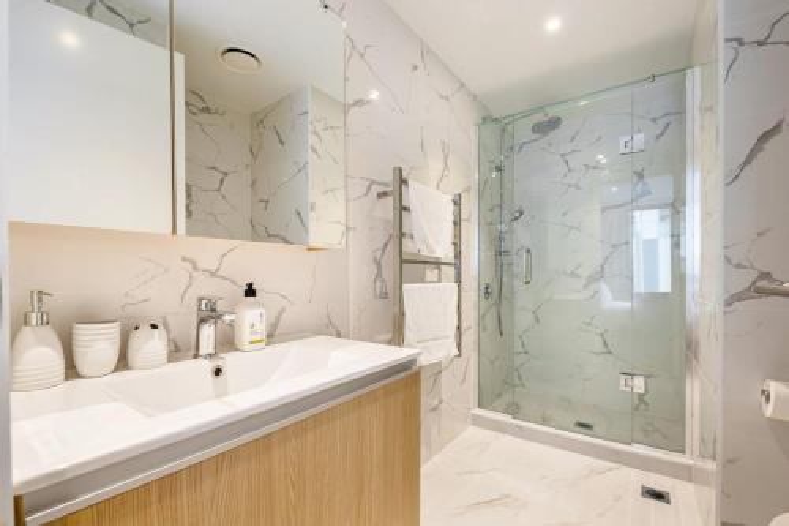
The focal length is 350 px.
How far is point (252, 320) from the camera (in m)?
0.992
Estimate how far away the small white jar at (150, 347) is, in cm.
79.9
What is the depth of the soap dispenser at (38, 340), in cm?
65.6
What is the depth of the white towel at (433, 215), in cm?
163.7
